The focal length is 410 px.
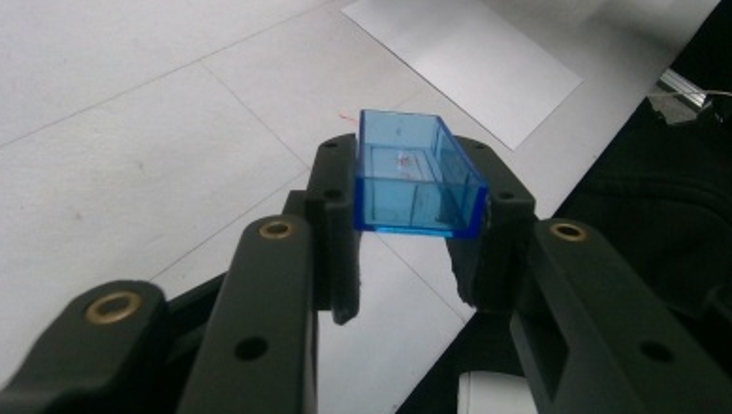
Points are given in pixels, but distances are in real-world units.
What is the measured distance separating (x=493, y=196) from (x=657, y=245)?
20.7 cm

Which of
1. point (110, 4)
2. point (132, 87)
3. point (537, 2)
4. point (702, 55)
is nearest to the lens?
point (132, 87)

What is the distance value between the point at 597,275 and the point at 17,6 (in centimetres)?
29.6

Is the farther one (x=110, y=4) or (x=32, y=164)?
(x=110, y=4)

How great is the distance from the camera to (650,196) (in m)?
0.26

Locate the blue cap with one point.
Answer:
[414,175]

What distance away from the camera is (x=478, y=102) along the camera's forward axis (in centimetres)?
26.2

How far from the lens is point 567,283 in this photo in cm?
6.6

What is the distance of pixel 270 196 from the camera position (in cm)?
19.9

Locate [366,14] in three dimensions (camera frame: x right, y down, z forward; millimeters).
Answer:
(0, -132, 279)

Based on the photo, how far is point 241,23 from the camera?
0.824 feet

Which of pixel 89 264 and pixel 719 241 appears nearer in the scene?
pixel 89 264

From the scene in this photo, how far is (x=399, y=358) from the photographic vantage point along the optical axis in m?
0.17

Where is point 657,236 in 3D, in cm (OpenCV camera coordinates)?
(17.4, 1.7, 23.9)

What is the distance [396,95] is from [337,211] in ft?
0.59

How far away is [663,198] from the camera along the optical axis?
0.25 metres

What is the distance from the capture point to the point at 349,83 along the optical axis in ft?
0.81

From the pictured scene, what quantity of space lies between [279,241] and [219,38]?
0.680ft
